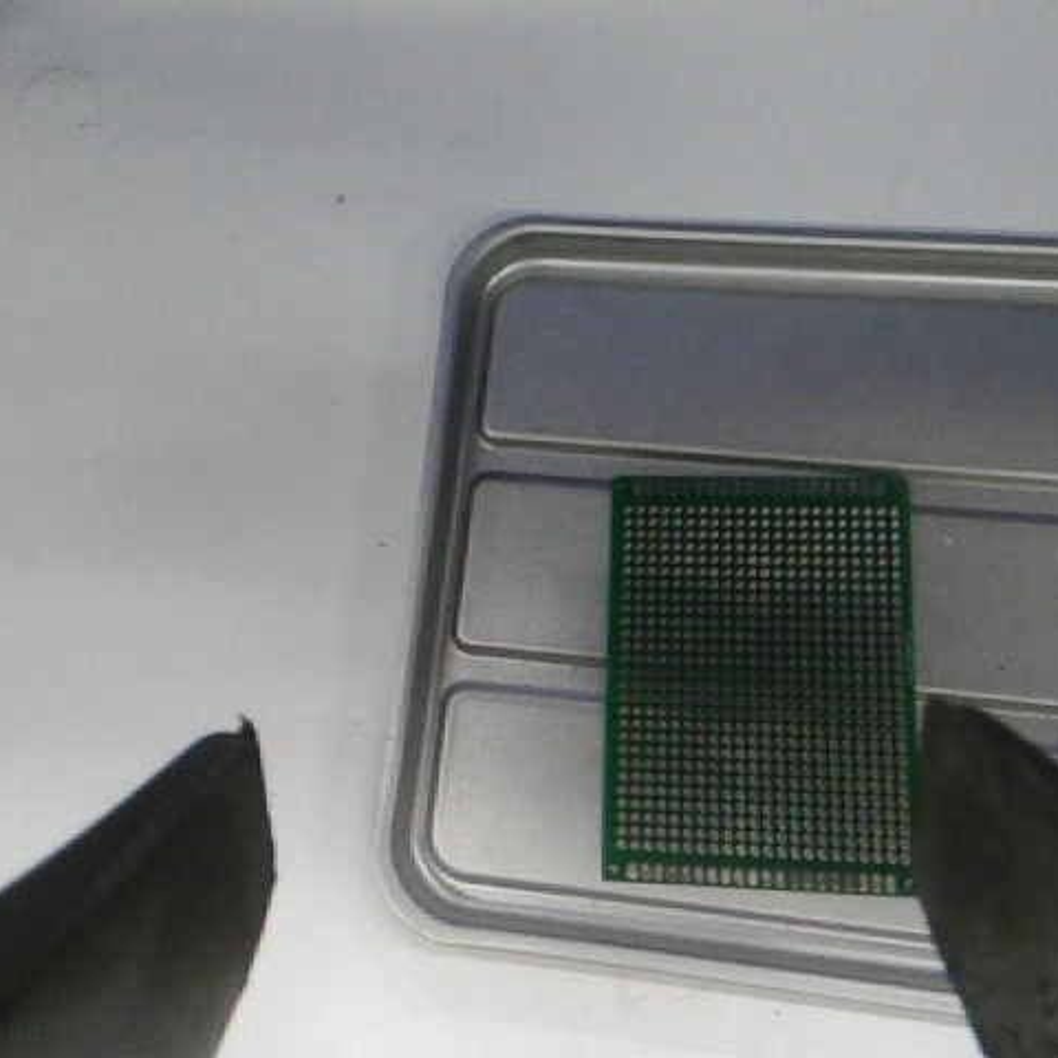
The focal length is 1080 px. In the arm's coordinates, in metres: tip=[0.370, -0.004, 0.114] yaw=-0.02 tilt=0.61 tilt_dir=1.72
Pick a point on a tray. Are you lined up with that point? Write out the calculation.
Tray: at (536, 728)
Spot straight below the gripper: (657, 786)
Gap right in the image ≈ -0.024 m
Gap up in the image ≈ 0.012 m
Image right, in the arm's axes = (cos(yaw), sin(yaw)) = (cos(-0.02), sin(-0.02)) = (1.000, -0.020)
Image up, in the arm's axes = (-sin(yaw), cos(yaw)) = (0.020, 1.000)
Move = gap right × image right + gap up × image up = -0.024 × (1.000, -0.020) + 0.012 × (0.020, 1.000) = (-0.024, 0.012) m
New position = tip + move = (0.370, -0.004) + (-0.024, 0.012) = (0.346, 0.008) m
Length of the move = √((-0.024)² + 0.012²) = 0.027 m
Lined up (within 0.02 m)? 0.027 ≥ 0.02, so no
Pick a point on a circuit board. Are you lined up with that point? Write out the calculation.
Circuit board: at (759, 679)
Spot straight below the gripper: (657, 786)
Gap right in the image ≈ 0.022 m
Gap up in the image ≈ 0.020 m
Image right, in the arm's axes = (cos(yaw), sin(yaw)) = (cos(-0.02), sin(-0.02)) = (1.000, -0.020)
Image up, in the arm's axes = (-sin(yaw), cos(yaw)) = (0.020, 1.000)
Move = gap right × image right + gap up × image up = 0.022 × (1.000, -0.020) + 0.020 × (0.020, 1.000) = (0.022, 0.020) m
New position = tip + move = (0.370, -0.004) + (0.022, 0.020) = (0.392, 0.016) m
Length of the move = √(0.022² + 0.020²) = 0.030 m
Lined up (within 0.02 m)? 0.030 ≥ 0.02, so no
